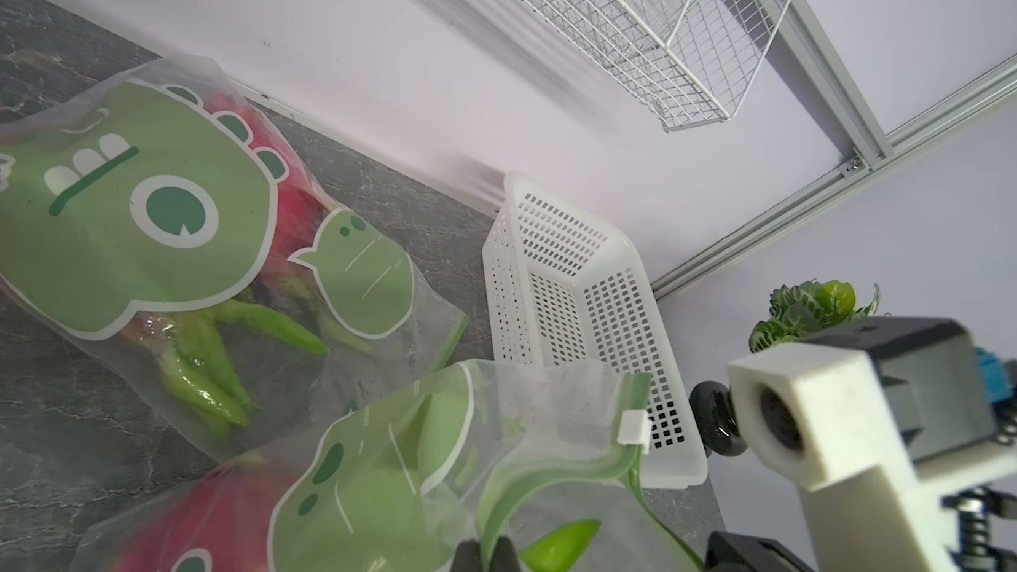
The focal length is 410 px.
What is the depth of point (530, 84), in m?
0.52
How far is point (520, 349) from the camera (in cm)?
43.7
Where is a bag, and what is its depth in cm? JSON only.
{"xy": [138, 209], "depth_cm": 24.3}
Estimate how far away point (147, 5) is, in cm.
41.1
